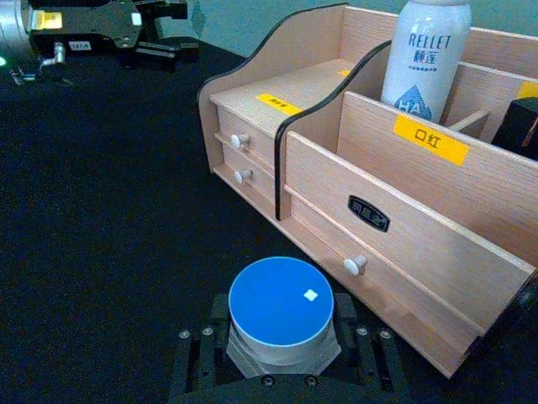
* **width (the blue lid near x=279, y=307):** 4.7 cm.
